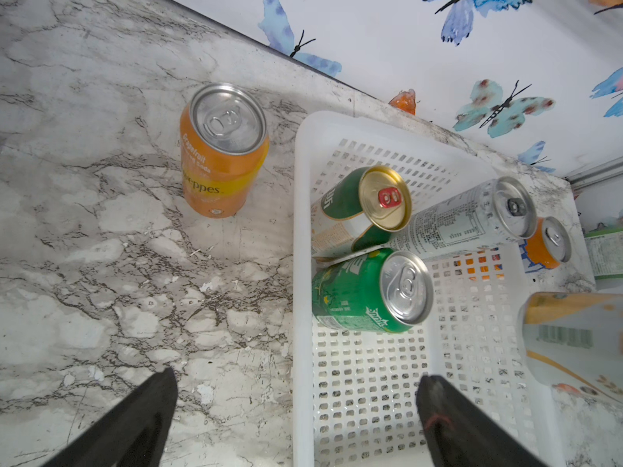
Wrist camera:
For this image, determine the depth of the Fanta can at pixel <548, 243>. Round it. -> ~32 centimeters
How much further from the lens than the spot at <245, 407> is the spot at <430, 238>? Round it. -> ~4 centimeters
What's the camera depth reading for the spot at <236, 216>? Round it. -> ~28 centimeters
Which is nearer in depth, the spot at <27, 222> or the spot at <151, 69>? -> the spot at <27, 222>
